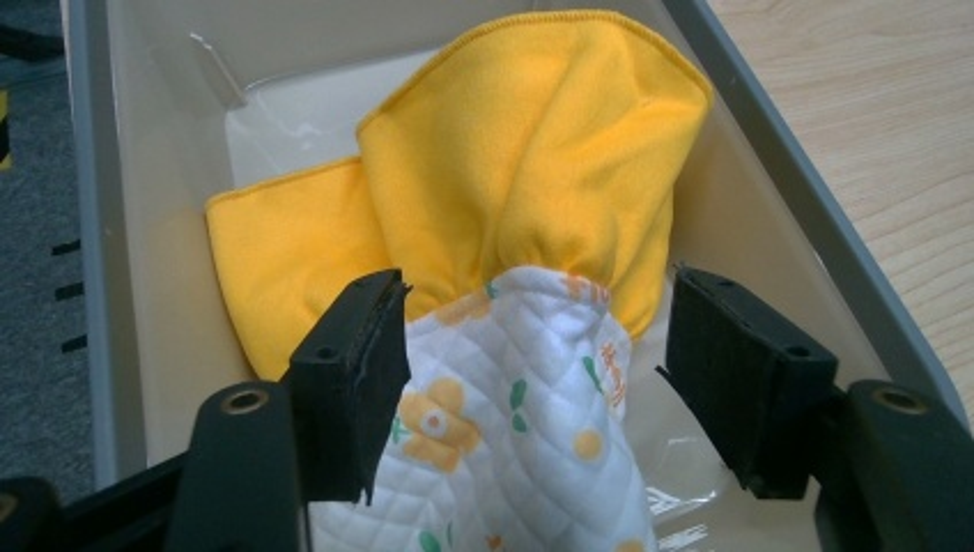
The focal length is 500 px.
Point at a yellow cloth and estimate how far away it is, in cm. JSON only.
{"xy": [524, 143], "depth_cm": 13.3}
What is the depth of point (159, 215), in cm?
15.4
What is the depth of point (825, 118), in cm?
26.4
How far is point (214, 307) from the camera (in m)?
0.171
